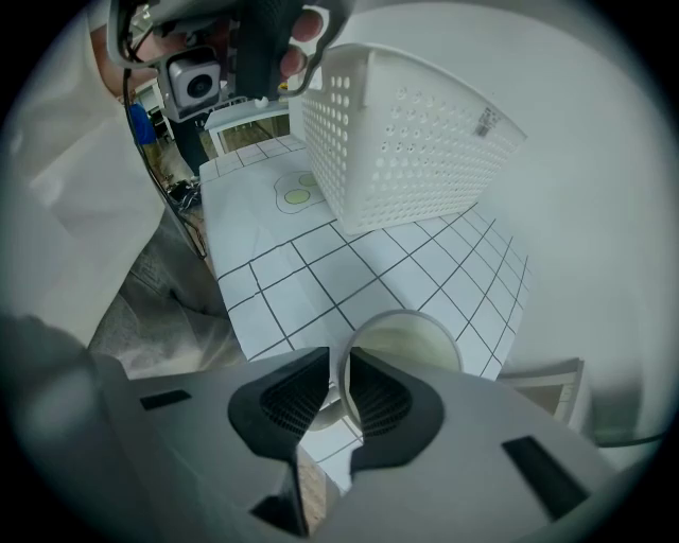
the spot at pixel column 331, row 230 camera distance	0.25 metres
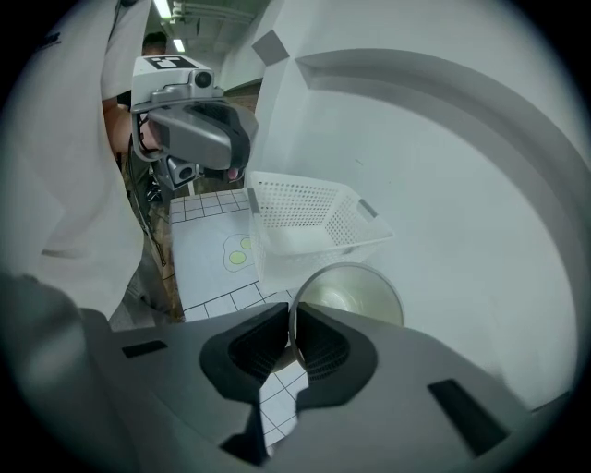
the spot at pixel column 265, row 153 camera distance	0.92 metres
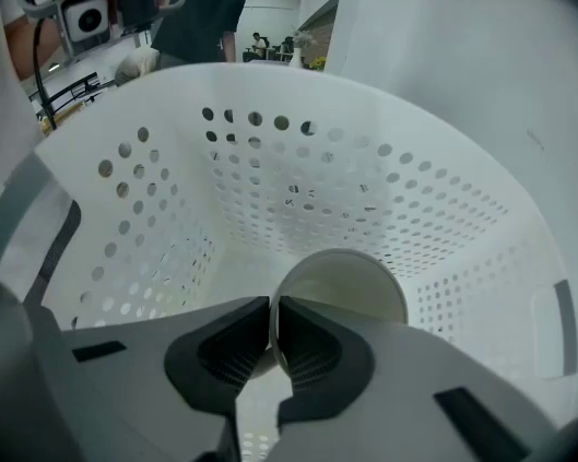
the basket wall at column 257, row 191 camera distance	0.13 metres
